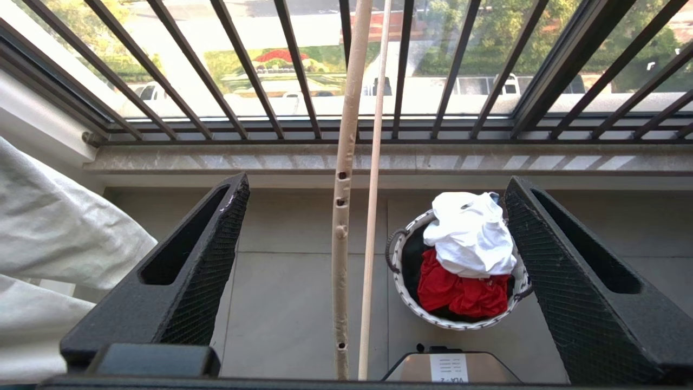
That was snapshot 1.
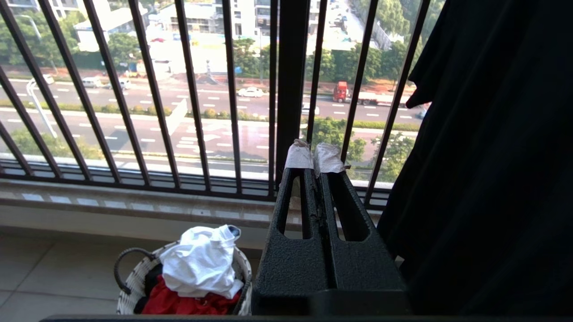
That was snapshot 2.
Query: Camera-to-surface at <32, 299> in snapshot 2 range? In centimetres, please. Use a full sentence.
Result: The depth at the surface at <32, 299> in snapshot 2 is 113.0 cm.
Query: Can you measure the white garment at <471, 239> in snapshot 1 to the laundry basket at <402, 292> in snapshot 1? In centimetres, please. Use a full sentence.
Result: The direct distance between the white garment at <471, 239> in snapshot 1 and the laundry basket at <402, 292> in snapshot 1 works out to 24.6 cm.
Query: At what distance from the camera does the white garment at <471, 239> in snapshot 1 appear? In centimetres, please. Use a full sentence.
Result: The distance from the camera to the white garment at <471, 239> in snapshot 1 comes out to 92.3 cm.
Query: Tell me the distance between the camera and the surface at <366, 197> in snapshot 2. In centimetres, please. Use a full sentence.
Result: Measured from the camera, the surface at <366, 197> in snapshot 2 is 112.9 cm away.
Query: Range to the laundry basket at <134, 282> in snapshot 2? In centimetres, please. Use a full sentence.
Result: From where the picture was taken, the laundry basket at <134, 282> in snapshot 2 is about 88.3 cm away.
